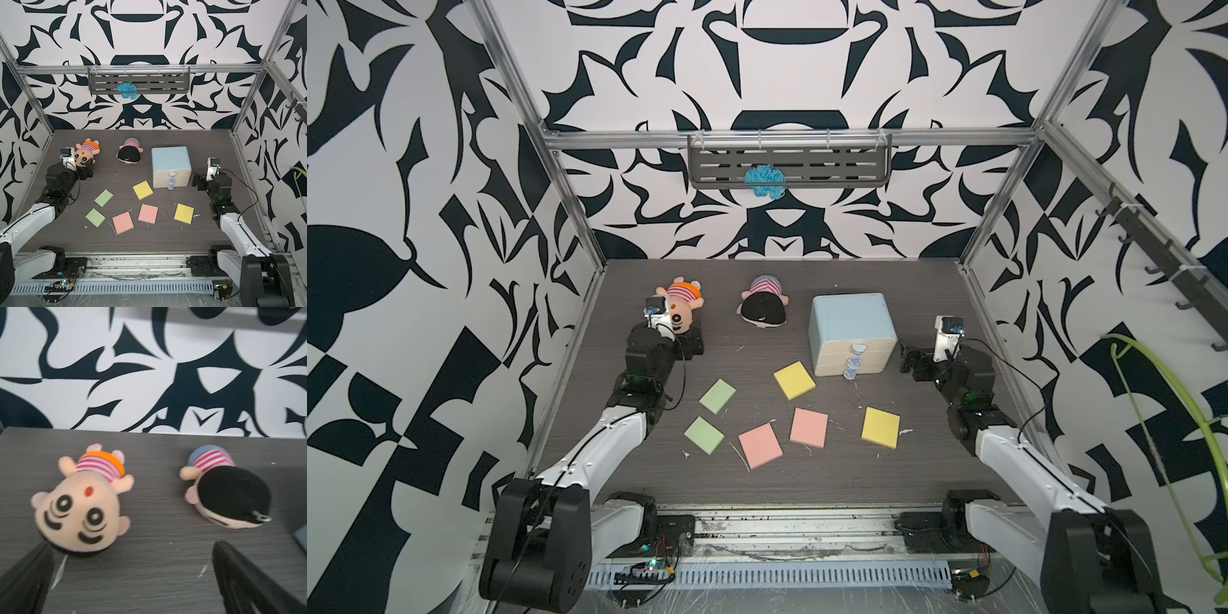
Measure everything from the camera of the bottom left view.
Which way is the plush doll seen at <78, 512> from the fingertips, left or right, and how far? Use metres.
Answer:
I'd say 0.064 m to the left.
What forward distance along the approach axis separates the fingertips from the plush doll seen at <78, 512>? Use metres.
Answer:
About 0.102 m along the axis.
